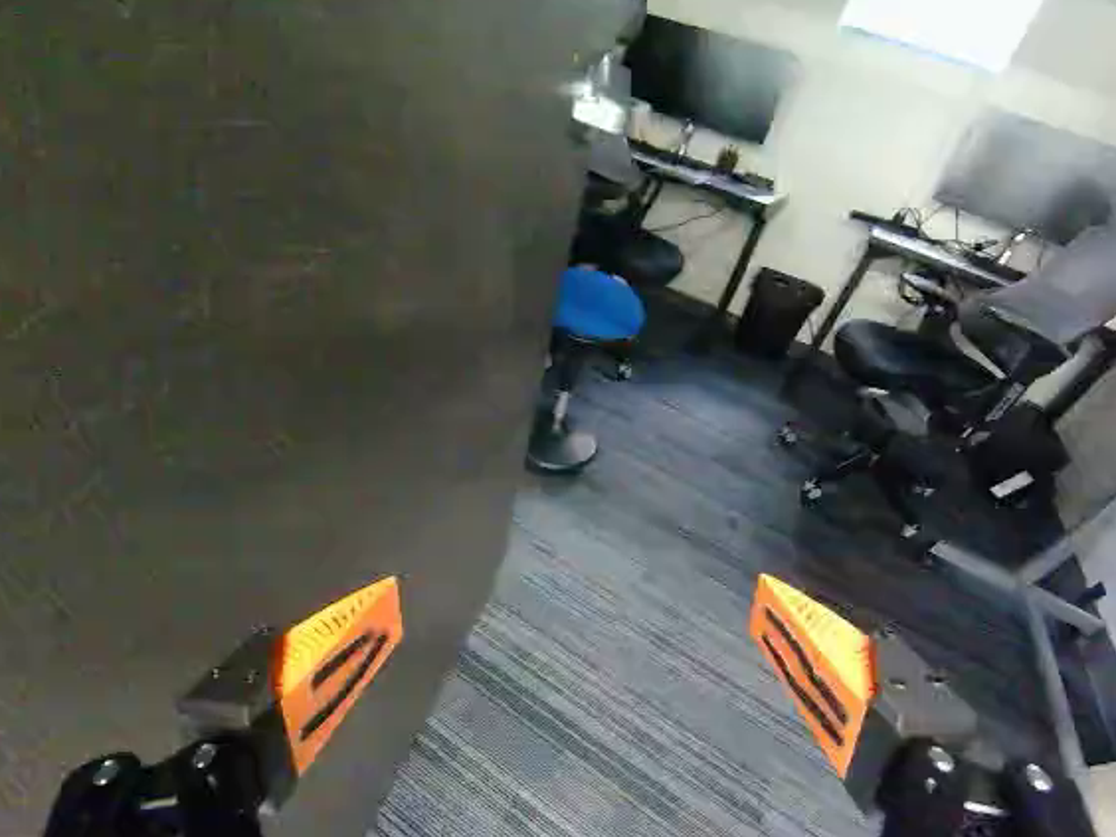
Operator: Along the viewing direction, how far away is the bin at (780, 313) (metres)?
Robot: About 2.51 metres
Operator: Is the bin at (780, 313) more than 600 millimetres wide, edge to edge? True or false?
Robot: False
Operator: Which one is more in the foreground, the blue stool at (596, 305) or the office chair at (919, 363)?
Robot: The blue stool
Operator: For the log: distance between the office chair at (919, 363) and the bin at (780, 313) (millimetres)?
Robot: About 1109 millimetres
